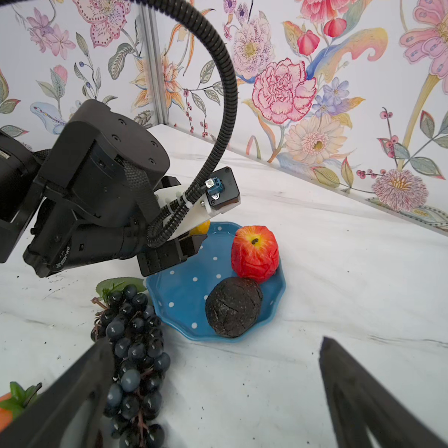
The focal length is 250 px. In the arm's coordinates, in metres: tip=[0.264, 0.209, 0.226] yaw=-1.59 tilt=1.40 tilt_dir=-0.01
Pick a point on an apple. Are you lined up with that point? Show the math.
Apple: at (254, 252)
Where the gripper would land if it went straight down: below the image
Offset right in the image ≈ 0.045 m
Offset up in the image ≈ 0.189 m
Image right, in the arm's axes = (cos(yaw), sin(yaw)) = (cos(-1.59), sin(-1.59)) = (-0.019, -1.000)
Image up, in the arm's axes = (-sin(yaw), cos(yaw)) = (1.000, -0.019)
Move = offset right × image right + offset up × image up = 0.045 × (-0.019, -1.000) + 0.189 × (1.000, -0.019) = (0.188, -0.049) m
New position = tip + move = (0.264, 0.209) + (0.188, -0.049) = (0.452, 0.160) m
Distance to move = √(0.188² + (-0.049)²) = 0.194 m
Lined up (within 0.02 m)? 0.194 ≥ 0.02, so no
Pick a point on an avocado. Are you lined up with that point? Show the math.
Avocado: at (233, 307)
Where the gripper would land if it went straight down: below the image
Offset right in the image ≈ 0.017 m
Offset up in the image ≈ 0.121 m
Image right, in the arm's axes = (cos(yaw), sin(yaw)) = (cos(-1.59), sin(-1.59)) = (-0.019, -1.000)
Image up, in the arm's axes = (-sin(yaw), cos(yaw)) = (1.000, -0.019)
Move = offset right × image right + offset up × image up = 0.017 × (-0.019, -1.000) + 0.121 × (1.000, -0.019) = (0.121, -0.019) m
New position = tip + move = (0.264, 0.209) + (0.121, -0.019) = (0.385, 0.190) m
Distance to move = √(0.121² + (-0.019)²) = 0.122 m
Lined up (within 0.02 m)? 0.122 ≥ 0.02, so no
